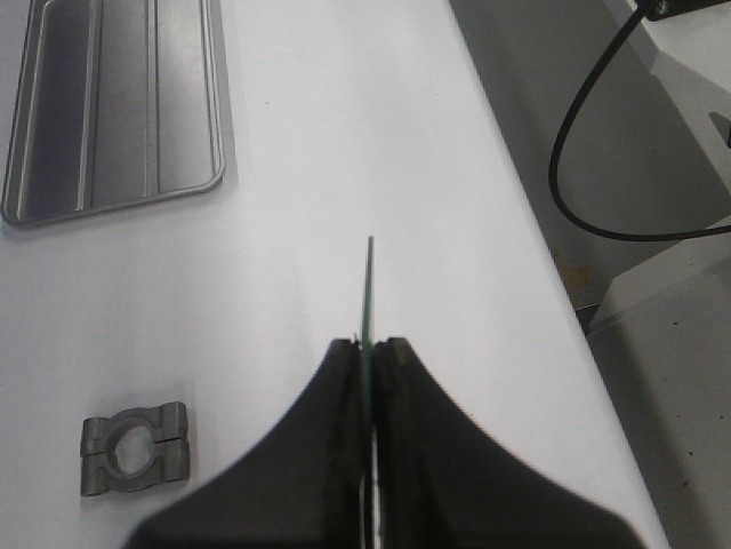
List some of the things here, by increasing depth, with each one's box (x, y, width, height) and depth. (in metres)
1. gray metal clamp: [81, 401, 109, 95]; 0.288 m
2. gray divided tray: [2, 0, 223, 224]; 0.404 m

